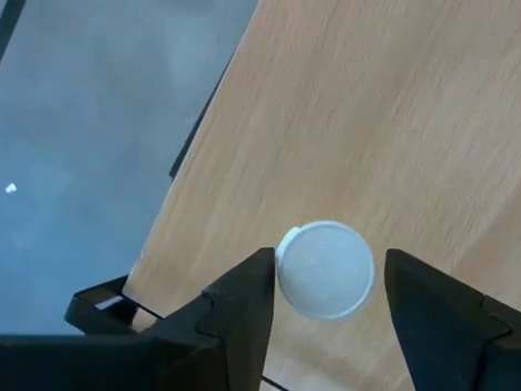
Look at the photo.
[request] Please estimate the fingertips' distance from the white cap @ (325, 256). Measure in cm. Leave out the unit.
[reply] 1.5
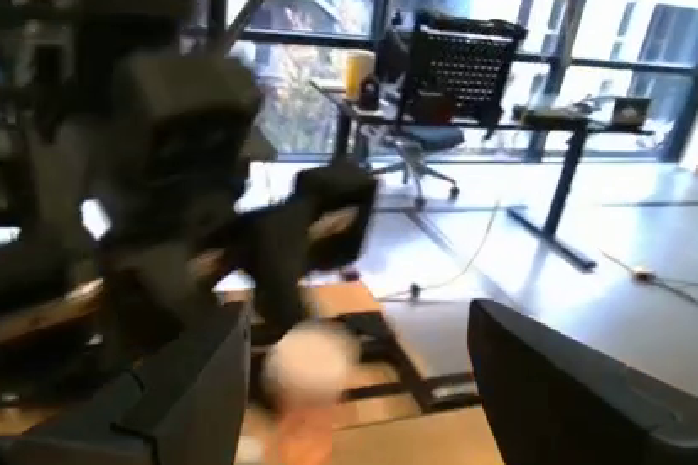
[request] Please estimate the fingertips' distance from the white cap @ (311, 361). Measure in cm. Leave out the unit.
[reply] 7.4
